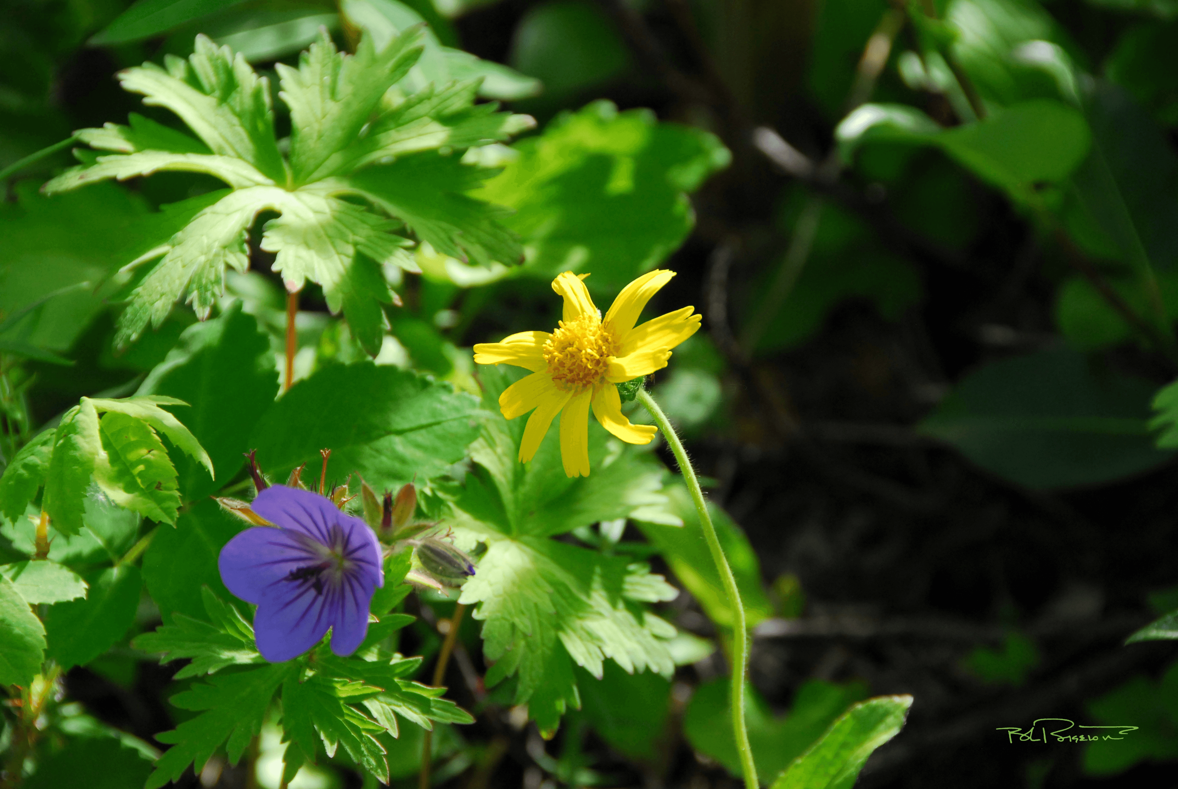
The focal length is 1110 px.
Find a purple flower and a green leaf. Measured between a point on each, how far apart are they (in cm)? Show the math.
Purple flower: at (303, 572), depth ≈ 20.1 cm
Green leaf: at (552, 573), depth ≈ 22.1 cm
Gap in the image plane ≈ 4.4 cm
Depth gap = 22.1 - 20.1 = 2.0 cm
Total distance = sqrt(gap in the image plane^2 + depth gap^2) = sqrt(4.4^2 + 2.0^2) = 4.8 cm
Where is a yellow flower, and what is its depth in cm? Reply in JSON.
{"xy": [588, 366], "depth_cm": 20.7}
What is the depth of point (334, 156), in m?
0.235
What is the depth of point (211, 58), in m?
0.236
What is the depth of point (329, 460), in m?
0.222
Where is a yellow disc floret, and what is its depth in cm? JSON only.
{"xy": [579, 353], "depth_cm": 20.7}
